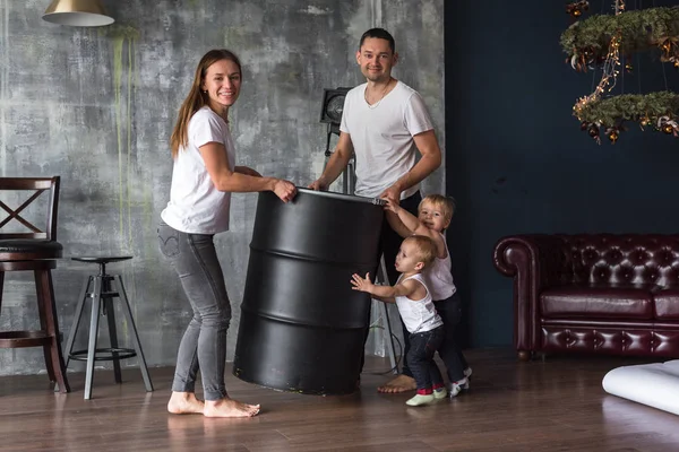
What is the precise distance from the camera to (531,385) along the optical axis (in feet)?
14.0

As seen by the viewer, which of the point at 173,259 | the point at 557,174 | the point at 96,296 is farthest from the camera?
the point at 557,174

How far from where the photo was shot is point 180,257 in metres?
3.52

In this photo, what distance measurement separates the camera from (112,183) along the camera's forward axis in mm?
4906

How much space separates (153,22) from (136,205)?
1013 mm

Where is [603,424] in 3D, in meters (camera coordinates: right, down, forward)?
(1.02, 0.77, 3.46)

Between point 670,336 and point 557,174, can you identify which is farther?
point 557,174

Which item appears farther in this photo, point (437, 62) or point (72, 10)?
point (437, 62)

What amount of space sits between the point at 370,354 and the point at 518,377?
3.71 feet

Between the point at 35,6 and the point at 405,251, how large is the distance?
2462mm

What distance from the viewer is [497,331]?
578cm

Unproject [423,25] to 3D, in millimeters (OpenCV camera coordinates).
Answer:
(510, -1216, 5430)

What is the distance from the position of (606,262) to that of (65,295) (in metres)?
3.13

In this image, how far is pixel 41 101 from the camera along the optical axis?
188 inches

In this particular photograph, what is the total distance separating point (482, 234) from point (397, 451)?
291 cm

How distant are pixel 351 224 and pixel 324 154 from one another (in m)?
1.79

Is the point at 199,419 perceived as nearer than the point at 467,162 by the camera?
Yes

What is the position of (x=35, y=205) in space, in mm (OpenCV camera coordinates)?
(-1614, -111, 4766)

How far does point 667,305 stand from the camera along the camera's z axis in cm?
473

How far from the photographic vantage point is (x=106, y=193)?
16.1 feet

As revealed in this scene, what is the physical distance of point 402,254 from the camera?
3830 millimetres

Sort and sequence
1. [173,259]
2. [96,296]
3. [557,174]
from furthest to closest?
[557,174] → [96,296] → [173,259]

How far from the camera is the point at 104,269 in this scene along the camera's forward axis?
4.37 m
